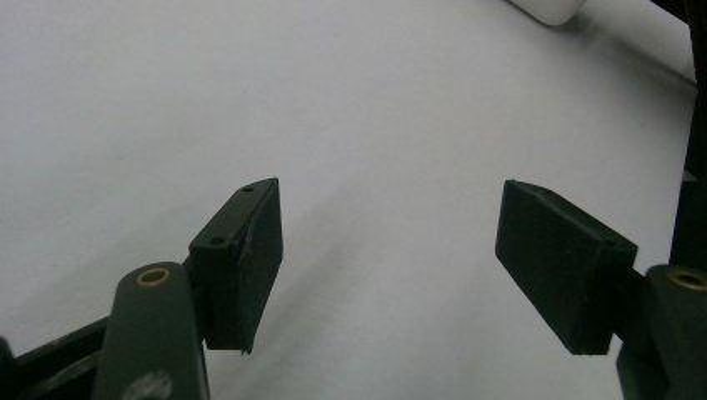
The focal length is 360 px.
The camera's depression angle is 56°.
